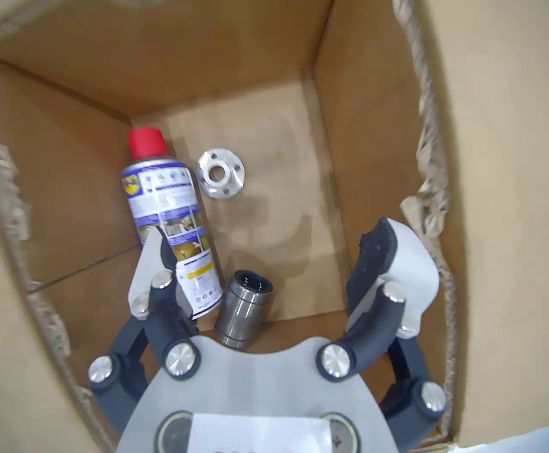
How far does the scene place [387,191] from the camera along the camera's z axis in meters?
0.129

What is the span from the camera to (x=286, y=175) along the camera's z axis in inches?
9.33

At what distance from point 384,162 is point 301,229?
13.4 centimetres

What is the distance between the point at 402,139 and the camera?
0.102m

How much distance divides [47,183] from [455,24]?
23.9cm

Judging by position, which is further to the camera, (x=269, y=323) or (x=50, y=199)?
(x=269, y=323)

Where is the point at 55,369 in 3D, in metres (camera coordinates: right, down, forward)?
(-0.130, 0.091, 0.114)

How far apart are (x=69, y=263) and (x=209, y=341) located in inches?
5.64

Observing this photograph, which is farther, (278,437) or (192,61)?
(192,61)

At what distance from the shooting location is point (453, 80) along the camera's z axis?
72mm

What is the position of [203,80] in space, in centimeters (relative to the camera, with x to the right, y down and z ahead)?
(-6.1, -13.8, 19.4)

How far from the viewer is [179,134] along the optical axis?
0.237 metres

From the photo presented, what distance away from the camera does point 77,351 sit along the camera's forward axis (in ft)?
0.423

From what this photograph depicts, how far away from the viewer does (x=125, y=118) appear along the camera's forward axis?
0.223 m

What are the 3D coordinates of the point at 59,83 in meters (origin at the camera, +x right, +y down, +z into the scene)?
(-0.162, -0.109, 0.144)

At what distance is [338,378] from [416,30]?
5.24 inches

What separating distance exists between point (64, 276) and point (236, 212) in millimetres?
160

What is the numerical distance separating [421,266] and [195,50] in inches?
8.04

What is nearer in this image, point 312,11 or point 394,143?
point 394,143

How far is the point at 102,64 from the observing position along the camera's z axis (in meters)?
0.141

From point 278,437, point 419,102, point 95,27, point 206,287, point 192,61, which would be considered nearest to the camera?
point 278,437

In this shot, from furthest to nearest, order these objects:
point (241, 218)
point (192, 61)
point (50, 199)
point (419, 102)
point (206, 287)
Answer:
point (241, 218) > point (206, 287) > point (192, 61) > point (50, 199) > point (419, 102)

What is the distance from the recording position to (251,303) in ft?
0.711
